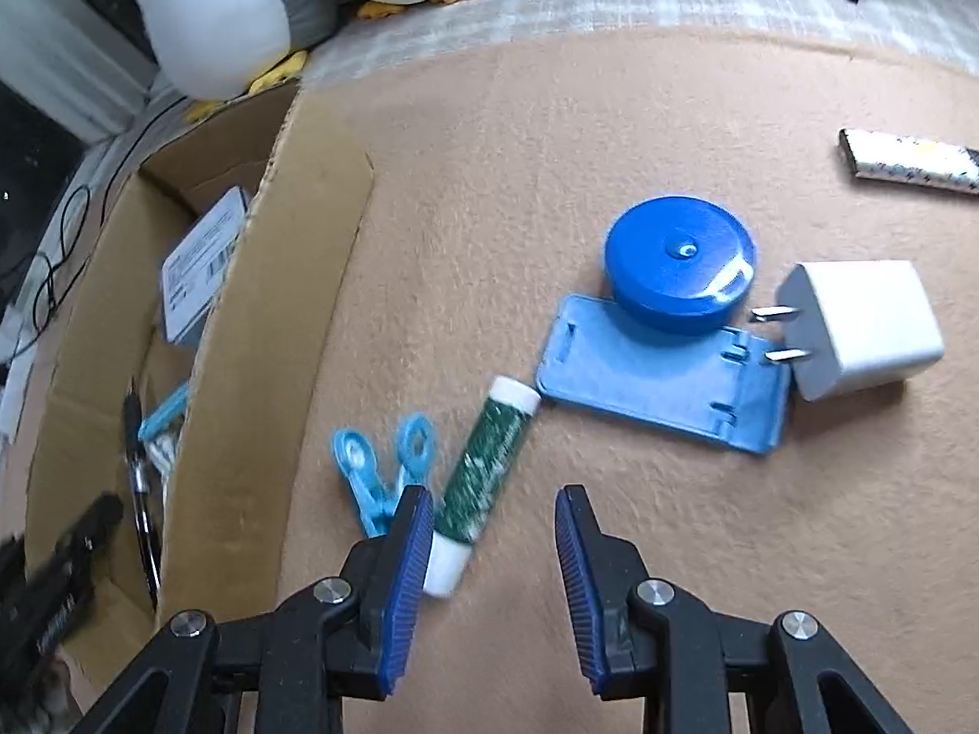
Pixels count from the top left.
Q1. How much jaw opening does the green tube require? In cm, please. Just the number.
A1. 1.5

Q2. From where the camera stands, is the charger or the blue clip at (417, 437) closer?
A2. charger

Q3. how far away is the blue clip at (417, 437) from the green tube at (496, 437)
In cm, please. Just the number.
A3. 3.1

